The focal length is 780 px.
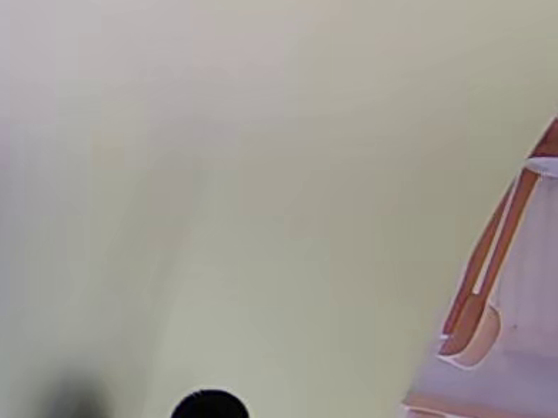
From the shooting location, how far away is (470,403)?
60.0cm

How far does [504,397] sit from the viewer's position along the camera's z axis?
593 mm

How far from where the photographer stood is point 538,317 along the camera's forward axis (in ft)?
1.963

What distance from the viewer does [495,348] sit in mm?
605
